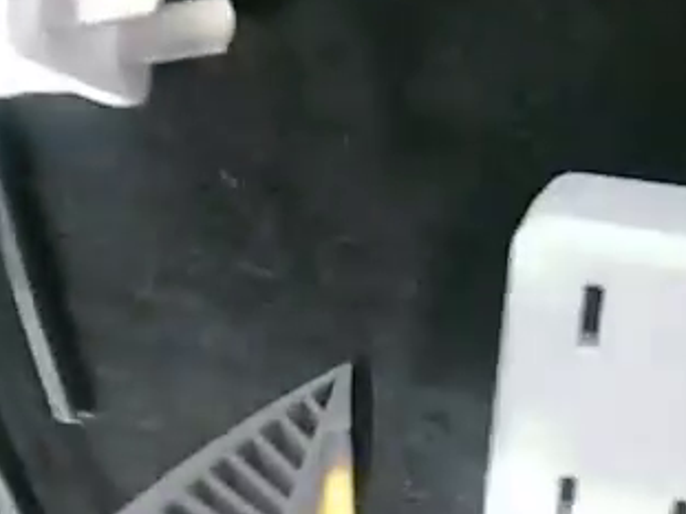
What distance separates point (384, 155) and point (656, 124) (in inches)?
1.26

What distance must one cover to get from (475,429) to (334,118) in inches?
1.71

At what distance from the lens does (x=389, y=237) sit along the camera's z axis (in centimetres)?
12.4

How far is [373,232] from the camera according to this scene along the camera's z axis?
125mm

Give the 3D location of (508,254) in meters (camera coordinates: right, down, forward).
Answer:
(0.020, 0.000, 0.119)

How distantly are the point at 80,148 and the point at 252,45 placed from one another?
0.096 ft

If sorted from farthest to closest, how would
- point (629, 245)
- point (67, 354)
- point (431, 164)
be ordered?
point (67, 354), point (431, 164), point (629, 245)

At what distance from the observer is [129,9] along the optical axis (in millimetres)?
110

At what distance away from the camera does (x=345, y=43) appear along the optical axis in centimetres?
11.9

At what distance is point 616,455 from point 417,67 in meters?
0.05

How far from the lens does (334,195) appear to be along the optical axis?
0.410ft

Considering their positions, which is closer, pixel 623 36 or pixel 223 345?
pixel 623 36

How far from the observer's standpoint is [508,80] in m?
0.11

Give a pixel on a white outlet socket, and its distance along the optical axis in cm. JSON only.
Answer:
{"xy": [649, 391], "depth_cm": 10.0}

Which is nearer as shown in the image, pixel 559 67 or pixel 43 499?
pixel 559 67

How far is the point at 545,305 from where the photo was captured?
0.10m

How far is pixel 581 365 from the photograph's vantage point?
102mm

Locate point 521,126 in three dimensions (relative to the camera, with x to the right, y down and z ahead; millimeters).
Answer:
(21, -15, 114)

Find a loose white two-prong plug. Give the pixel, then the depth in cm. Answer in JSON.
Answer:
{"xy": [20, 31], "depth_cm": 11.1}
